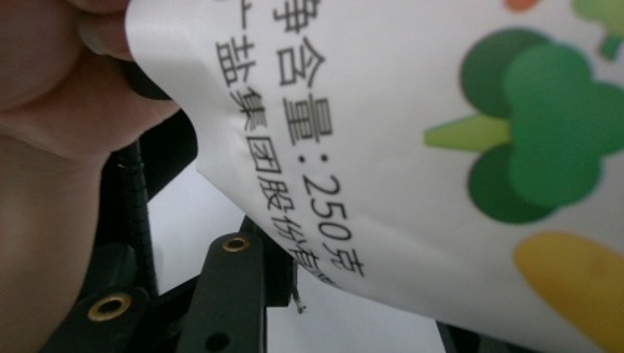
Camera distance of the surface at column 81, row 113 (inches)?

4.3

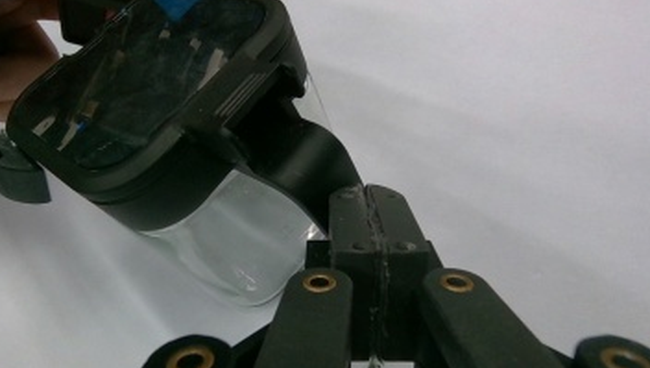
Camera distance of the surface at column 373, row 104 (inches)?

8.0

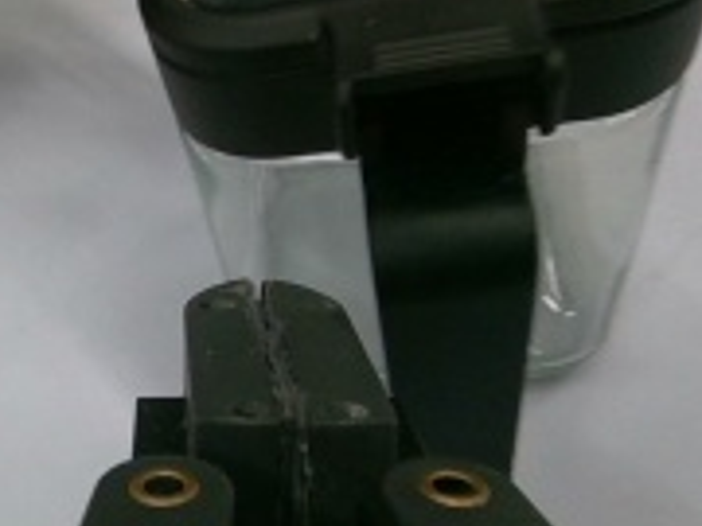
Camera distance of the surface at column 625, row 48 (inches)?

4.3

